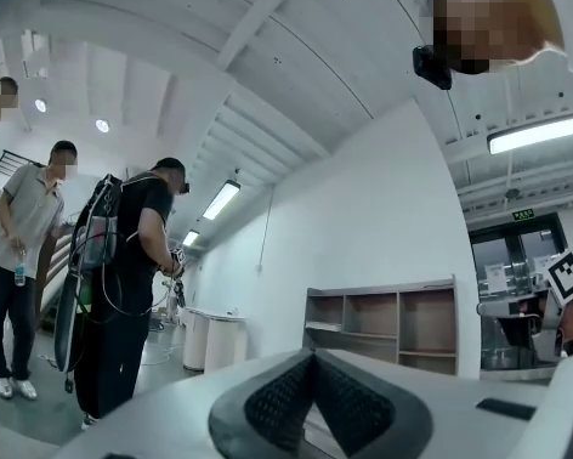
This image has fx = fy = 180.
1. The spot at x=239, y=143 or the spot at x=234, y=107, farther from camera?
spot at x=239, y=143
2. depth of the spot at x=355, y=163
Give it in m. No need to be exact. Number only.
1.5
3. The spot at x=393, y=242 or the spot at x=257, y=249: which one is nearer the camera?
spot at x=393, y=242
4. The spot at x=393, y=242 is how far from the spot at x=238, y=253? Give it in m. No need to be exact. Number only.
2.4
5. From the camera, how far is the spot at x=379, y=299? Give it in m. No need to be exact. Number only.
0.9
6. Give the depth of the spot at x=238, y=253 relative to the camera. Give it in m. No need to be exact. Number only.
2.9
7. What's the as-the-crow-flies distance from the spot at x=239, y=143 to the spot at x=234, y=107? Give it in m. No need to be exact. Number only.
0.5
